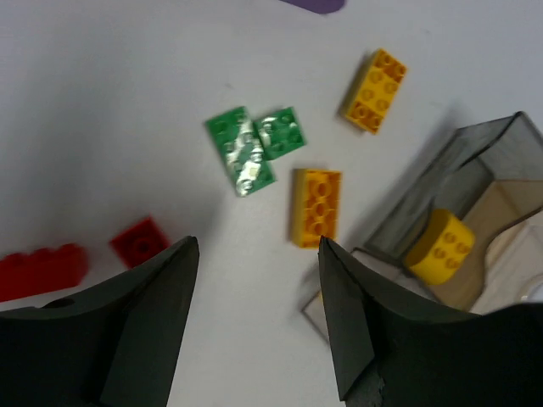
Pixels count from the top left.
### Pick left or right: which side of the yellow brick located at column 317, row 186 is the hand on in the photo?
[A] left
[B] right
A

### Would the small red lego located at column 144, row 241 need to move right or left in this photo to end up aligned with the gripper?
[A] left
[B] right
B

